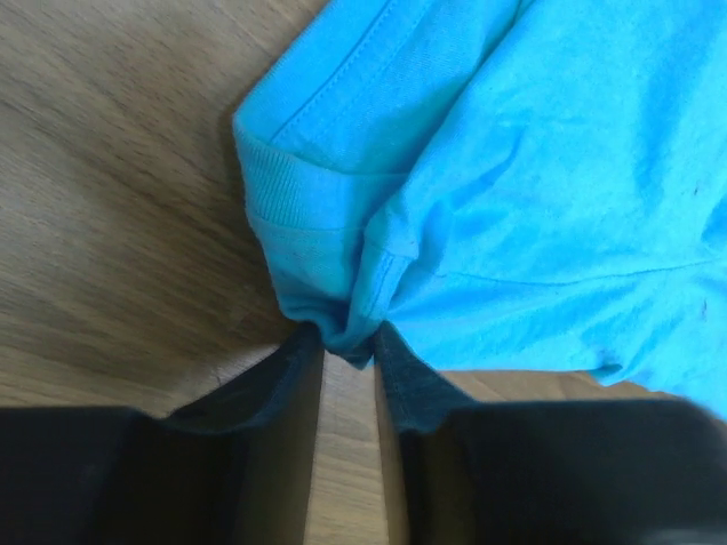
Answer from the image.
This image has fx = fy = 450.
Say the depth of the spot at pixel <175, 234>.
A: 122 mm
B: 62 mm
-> A
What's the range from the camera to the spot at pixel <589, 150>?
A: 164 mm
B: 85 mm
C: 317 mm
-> A
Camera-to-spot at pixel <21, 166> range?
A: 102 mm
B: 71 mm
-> A
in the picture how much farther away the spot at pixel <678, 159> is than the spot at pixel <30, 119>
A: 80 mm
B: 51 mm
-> A
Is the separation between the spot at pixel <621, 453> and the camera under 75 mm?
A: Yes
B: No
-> A
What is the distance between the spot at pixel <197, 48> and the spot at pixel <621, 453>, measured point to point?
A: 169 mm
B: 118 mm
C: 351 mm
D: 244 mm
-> B
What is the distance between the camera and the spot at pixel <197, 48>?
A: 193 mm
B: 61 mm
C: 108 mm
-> C
